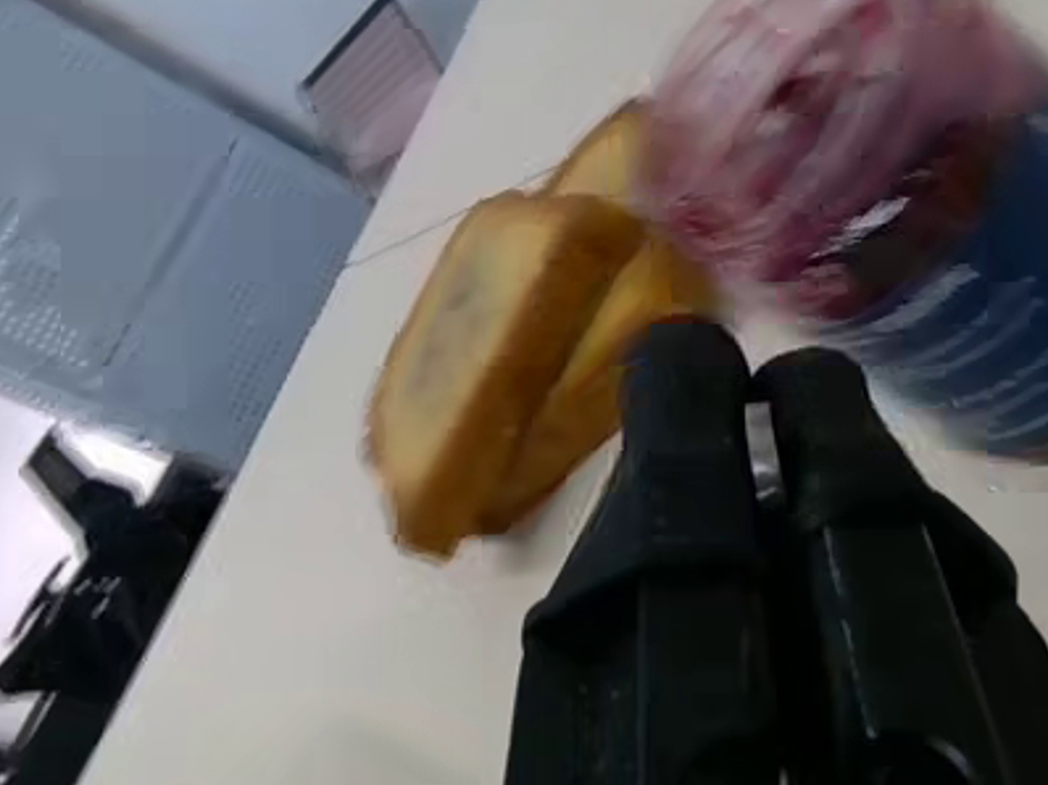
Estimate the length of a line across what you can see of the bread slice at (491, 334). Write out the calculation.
Actual span: about 10.5 cm
Edges: (392, 508), (571, 195)
Span in the image = sqrt((571 - 392)^2 + (508 - 195)^2) = 361 px
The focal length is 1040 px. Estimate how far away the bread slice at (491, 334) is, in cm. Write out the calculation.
Depth = focal length * actual span / span in the image = 1040 * 10.5 / 361 = 30.2 cm
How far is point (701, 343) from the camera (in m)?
0.097
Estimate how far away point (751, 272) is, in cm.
14.6
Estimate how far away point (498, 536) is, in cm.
32.4
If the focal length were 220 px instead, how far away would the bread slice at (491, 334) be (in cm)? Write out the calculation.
Depth = focal length * actual span / span in the image = 220 * 10.5 / 361 = 6.4 cm
